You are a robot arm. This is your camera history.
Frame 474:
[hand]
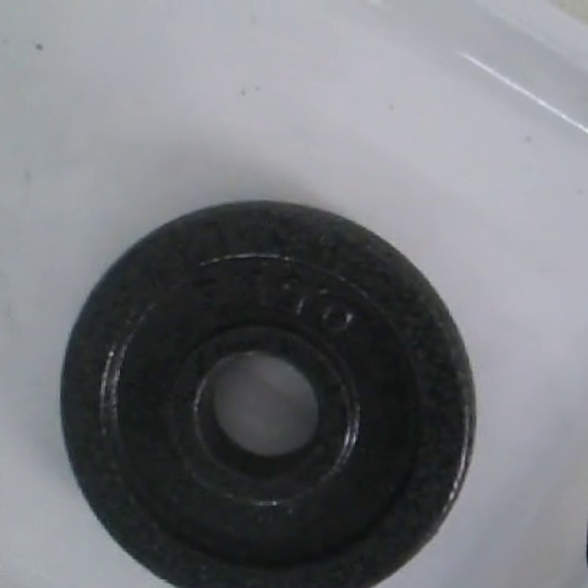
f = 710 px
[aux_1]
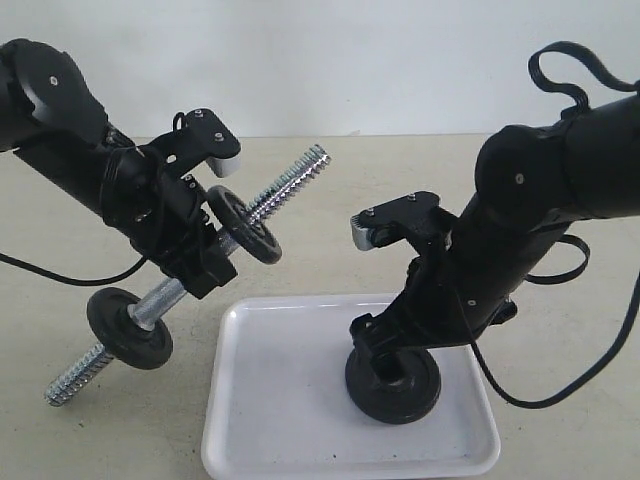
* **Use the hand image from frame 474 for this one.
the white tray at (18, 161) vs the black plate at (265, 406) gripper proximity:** The black plate
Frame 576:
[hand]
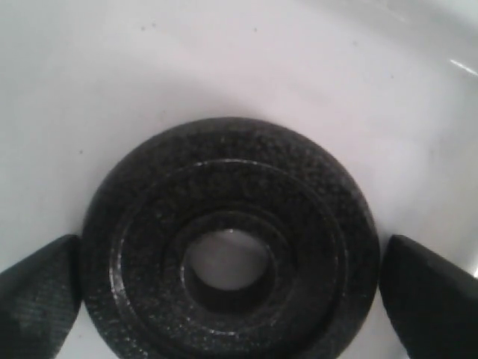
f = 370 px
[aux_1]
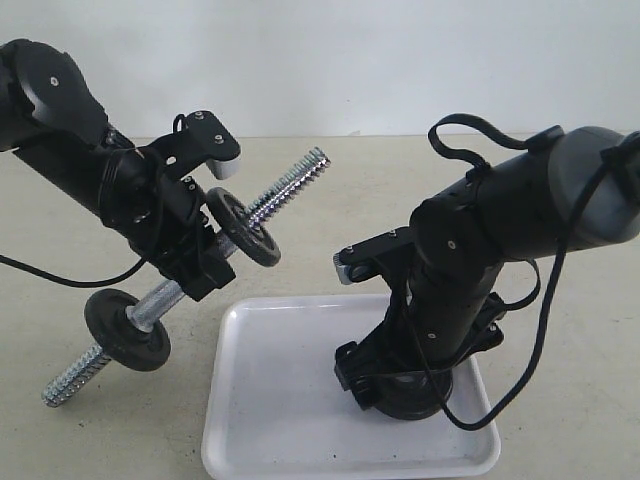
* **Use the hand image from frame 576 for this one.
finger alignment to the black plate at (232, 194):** Left: 0.0 inches and up: 1.1 inches
